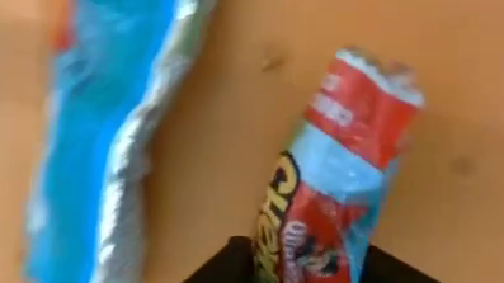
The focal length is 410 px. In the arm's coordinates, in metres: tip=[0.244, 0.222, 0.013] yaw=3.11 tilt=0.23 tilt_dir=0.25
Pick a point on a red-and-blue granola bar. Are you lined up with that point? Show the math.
Red-and-blue granola bar: at (338, 193)
Where the gripper would land: (296, 252)
Offset right in the image ≈ 0.009 m
Offset up in the image ≈ 0.027 m
Image right, in the arm's axes = (cos(yaw), sin(yaw)) = (cos(3.11), sin(3.11)) = (-1.000, 0.032)
Image up, in the arm's axes = (-sin(yaw), cos(yaw)) = (-0.032, -1.000)
Move = offset right × image right + offset up × image up = 0.009 × (-1.000, 0.032) + 0.027 × (-0.032, -1.000) = (-0.010, -0.027) m
Target = tip + move = (0.244, 0.222) + (-0.010, -0.027) = (0.234, 0.195) m
Length of the move = √((-0.010)² + (-0.027)²) = 0.029 m
Lined up (within 0.02 m)? 0.029 ≥ 0.02, so no
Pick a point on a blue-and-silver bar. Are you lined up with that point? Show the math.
Blue-and-silver bar: at (108, 117)
Where the gripper would land: (296, 252)
Offset right in the image ≈ -0.046 m
Offset up in the image ≈ 0.036 m
Image right, in the arm's axes = (cos(yaw), sin(yaw)) = (cos(3.11), sin(3.11)) = (-1.000, 0.032)
Image up, in the arm's axes = (-sin(yaw), cos(yaw)) = (-0.032, -1.000)
Move = offset right × image right + offset up × image up = -0.046 × (-1.000, 0.032) + 0.036 × (-0.032, -1.000) = (0.045, -0.037) m
Target = tip + move = (0.244, 0.222) + (0.045, -0.037) = (0.289, 0.185) m
Length of the move = √(0.045² + (-0.037)²) = 0.058 m
Lined up (within 0.02 m)? 0.058 ≥ 0.02, so no
